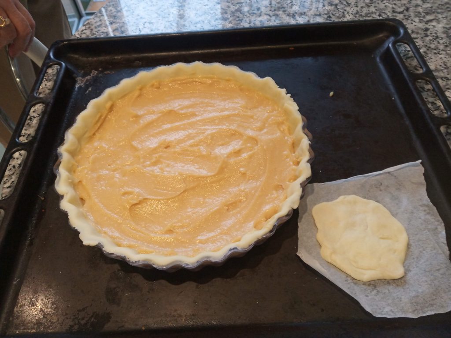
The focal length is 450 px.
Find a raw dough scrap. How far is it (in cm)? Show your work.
Location: (360, 238)
Edges: (315, 206), (403, 269)
Size in pixels = sqrt((403 - 315)**2 + (269 - 206)**2) = 108 px
Physical size ~ 10.7 cm
Distance from the camera = focal length * physical size / size in pixels = 450 * 10.7 / 108 = 44.6 cm
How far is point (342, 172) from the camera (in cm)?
50.3
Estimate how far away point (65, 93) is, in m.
0.58
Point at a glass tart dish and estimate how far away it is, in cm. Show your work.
Location: (183, 166)
Edges: (60, 193), (307, 135)
Size in pixels = sqrt((307 - 60)**2 + (193 - 135)**2) = 254 px
Physical size ~ 27.0 cm
Distance from the camera = focal length * physical size / size in pixels = 450 * 27.0 / 254 = 47.8 cm
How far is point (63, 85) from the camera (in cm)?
58.0
